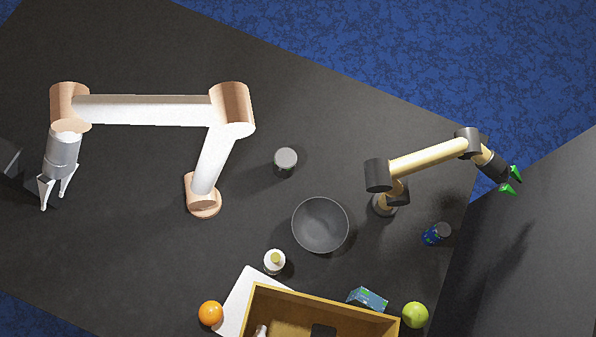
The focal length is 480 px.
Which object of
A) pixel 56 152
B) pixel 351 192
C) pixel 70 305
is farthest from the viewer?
pixel 351 192

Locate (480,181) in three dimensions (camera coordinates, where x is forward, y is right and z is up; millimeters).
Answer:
(2578, 985, -70)

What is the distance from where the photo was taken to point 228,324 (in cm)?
142.1

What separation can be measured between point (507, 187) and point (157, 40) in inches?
50.78

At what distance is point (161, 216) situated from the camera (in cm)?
151.2

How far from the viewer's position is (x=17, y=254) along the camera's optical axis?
1434mm

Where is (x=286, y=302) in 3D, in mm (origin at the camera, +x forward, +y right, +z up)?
(1455, -35, -408)

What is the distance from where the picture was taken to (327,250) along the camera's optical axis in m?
1.479

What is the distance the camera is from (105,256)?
1.456 meters

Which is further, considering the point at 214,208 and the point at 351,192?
the point at 351,192

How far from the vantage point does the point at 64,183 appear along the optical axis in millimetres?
1259

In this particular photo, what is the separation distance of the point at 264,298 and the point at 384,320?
0.364 meters

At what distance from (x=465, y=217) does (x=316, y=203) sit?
103.7 cm

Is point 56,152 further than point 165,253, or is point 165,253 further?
point 165,253

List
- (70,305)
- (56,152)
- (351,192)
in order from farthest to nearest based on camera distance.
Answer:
(351,192)
(70,305)
(56,152)

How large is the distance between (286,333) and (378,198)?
1.688 feet

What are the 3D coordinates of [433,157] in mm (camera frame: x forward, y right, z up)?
(1345, 383, 31)

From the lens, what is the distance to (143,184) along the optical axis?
1.542 metres

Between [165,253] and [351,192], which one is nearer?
[165,253]

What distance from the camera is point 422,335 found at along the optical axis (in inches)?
57.58

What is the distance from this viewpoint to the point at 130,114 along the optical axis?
3.291ft

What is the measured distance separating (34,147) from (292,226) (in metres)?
0.875

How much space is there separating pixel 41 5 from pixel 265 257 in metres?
1.241
